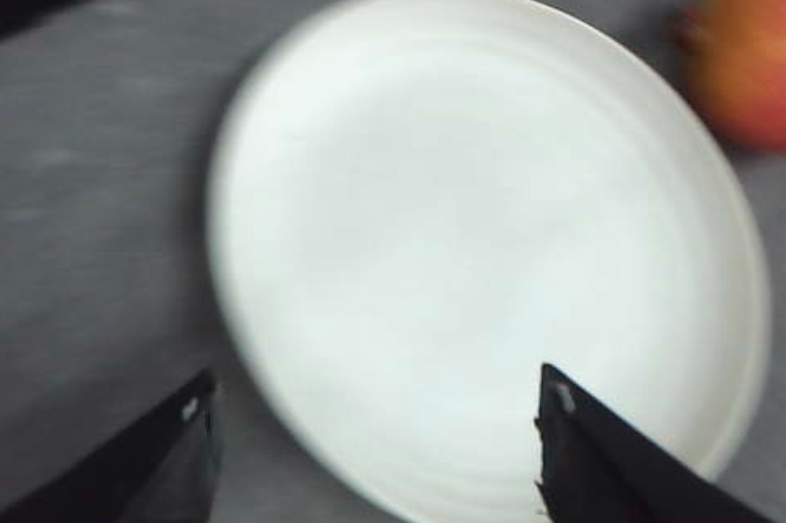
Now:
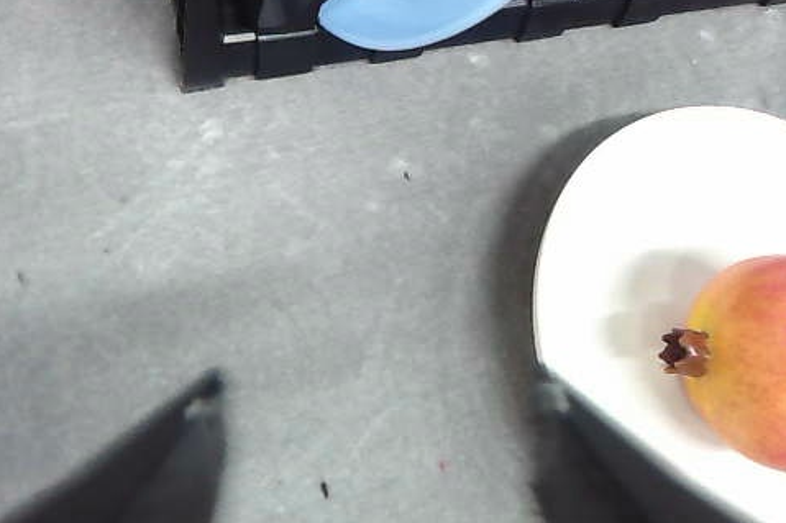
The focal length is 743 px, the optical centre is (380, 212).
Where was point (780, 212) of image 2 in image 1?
[502, 92]
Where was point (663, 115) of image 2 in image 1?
[340, 22]
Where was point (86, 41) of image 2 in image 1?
out of view
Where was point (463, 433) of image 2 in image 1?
hidden
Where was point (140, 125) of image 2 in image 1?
out of view
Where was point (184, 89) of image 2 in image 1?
out of view
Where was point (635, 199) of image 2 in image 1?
[336, 122]
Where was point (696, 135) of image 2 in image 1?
[386, 34]
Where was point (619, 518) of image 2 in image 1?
on the gripper
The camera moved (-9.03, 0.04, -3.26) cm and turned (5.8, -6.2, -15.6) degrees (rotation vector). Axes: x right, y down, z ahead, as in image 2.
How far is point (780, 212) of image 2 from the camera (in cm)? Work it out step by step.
Same point in image 1: (502, 92)
Lens distortion: small
Corrected for the turn = (502, 92) rotated by (-5.8, 6.2, 15.6) degrees = (602, 214)
Parallax in x = 602 - 780 = -178 px
Pixels from centre = 602 - 380 = 222 px
Depth = (focal length · move right - pixels from centre · move ahead) / parallax = (743 · (-9.03) - 222 · (-3.26)) / (-178) = (-6709.29 - (-723.72)) / (-178) = -5985.57 / (-178) = 33.6 cm
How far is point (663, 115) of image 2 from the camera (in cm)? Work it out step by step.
Same point in image 1: (340, 22)
Lens distortion: small
Corrected for the turn = (340, 22) rotated by (-5.8, 6.2, 15.6) degrees = (461, 106)
Parallax in x = 461 - 663 = -202 px
Pixels from centre = 461 - 380 = 81 px
Depth = (focal length · move right - pixels from centre · move ahead) / parallax = (743 · (-9.03) - 81 · (-3.26)) / (-202) = (-6709.29 - (-264.06)) / (-202) = -6445.23 / (-202) = 31.9 cm
